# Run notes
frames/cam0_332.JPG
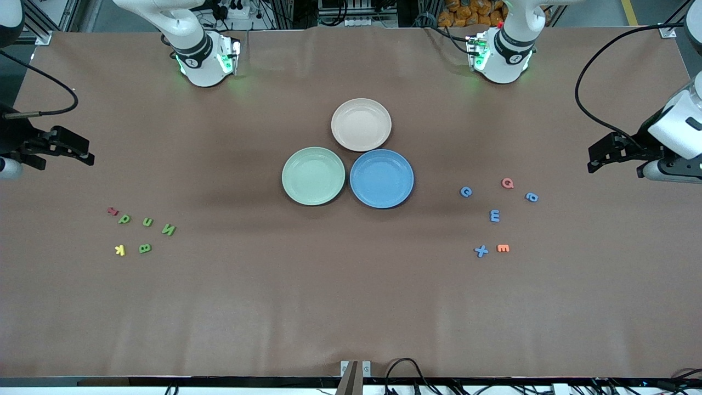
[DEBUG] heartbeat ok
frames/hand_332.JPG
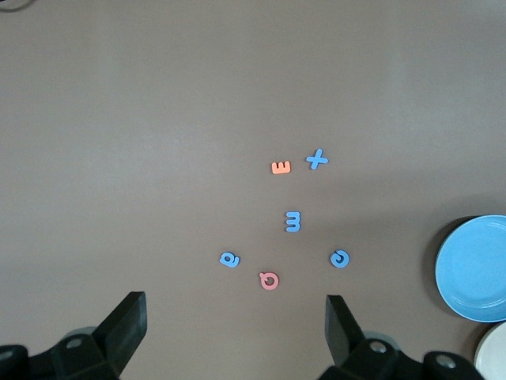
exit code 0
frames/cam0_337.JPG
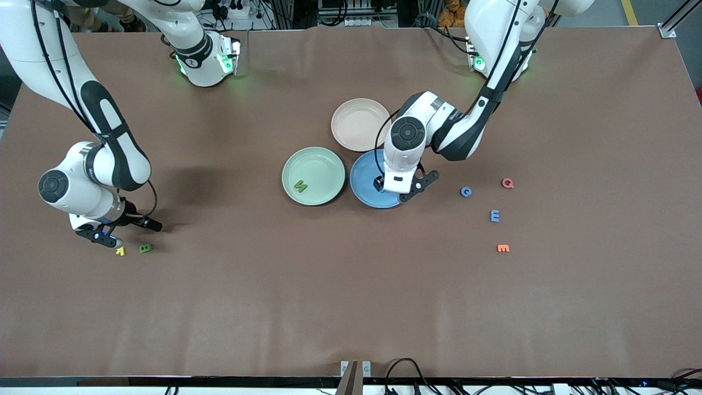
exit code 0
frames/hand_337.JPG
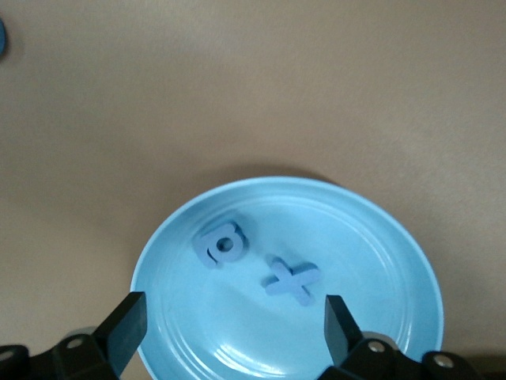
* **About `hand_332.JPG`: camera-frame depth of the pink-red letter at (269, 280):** 58 cm
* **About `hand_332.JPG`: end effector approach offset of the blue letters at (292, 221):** 40 cm
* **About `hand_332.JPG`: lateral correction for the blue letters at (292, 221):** Right
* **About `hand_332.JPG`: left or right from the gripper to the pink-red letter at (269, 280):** Right
